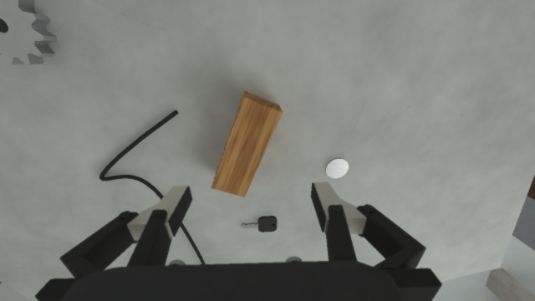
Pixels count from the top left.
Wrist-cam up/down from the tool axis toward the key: down
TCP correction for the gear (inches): 6.3 to the left and 3.4 up
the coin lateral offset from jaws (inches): 3.5 to the right
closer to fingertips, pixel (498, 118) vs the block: block
